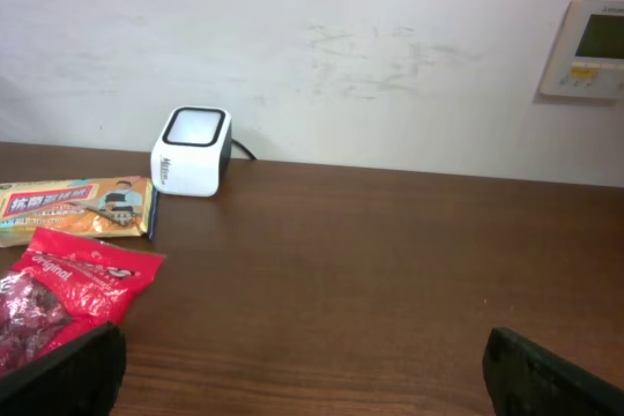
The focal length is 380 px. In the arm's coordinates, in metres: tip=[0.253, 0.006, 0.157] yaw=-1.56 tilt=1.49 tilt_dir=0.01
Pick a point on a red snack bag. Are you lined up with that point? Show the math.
Red snack bag: at (66, 290)
Spot straight below the gripper: below the image
Error right in the image: about -0.172 m
Error up in the image: about 0.144 m
Image right, in the arm's axes = (cos(yaw), sin(yaw)) = (cos(-1.56), sin(-1.56)) = (0.011, -1.000)
Image up, in the arm's axes = (-sin(yaw), cos(yaw)) = (1.000, 0.011)
Move = error right * image right + error up * image up = -0.172 * (0.011, -1.000) + 0.144 * (1.000, 0.011) = (0.142, 0.174) m
New position = tip + move = (0.253, 0.006) + (0.142, 0.174) = (0.395, 0.180) m
Length of the move = sqrt(0.142^2 + 0.174^2) = 0.225 m
Lined up (within 0.02 m)? 0.225 >= 0.02, so no
